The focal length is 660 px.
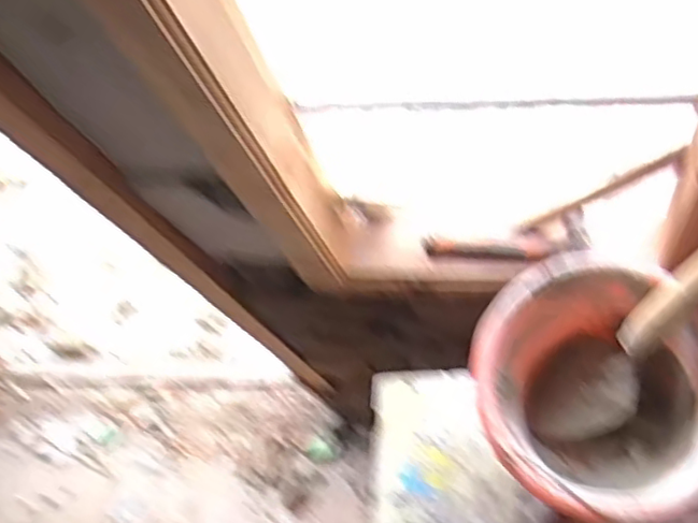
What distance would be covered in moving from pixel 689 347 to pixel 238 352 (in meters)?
1.25

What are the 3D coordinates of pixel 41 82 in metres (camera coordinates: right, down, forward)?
(-0.246, -0.148, 0.649)

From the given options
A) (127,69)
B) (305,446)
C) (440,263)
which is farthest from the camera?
(305,446)

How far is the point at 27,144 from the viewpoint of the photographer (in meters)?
0.69

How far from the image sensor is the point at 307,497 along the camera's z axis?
1.53m

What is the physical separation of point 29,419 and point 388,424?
1.32 metres

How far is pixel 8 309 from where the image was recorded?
6.362 ft

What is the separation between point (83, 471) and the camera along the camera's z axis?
5.638 feet

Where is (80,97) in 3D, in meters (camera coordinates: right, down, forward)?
(-0.221, -0.140, 0.661)

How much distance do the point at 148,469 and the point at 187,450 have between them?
9.6 cm

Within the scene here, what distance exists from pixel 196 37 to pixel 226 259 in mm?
413

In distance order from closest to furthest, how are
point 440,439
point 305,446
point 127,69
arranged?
point 127,69, point 440,439, point 305,446

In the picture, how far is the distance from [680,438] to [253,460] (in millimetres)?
1173

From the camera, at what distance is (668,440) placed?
2.081ft

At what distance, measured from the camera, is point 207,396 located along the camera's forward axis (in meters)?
1.70

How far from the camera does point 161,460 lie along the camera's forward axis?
66.20 inches

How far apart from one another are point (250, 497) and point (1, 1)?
1255 millimetres

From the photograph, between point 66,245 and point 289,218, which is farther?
point 66,245

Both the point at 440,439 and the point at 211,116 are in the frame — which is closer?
the point at 211,116

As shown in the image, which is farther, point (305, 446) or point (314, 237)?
point (305, 446)

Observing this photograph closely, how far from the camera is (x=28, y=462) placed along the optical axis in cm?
177.6

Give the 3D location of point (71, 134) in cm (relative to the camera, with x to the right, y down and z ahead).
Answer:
(-24.3, -11.4, 70.2)

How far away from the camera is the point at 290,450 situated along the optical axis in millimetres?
1585
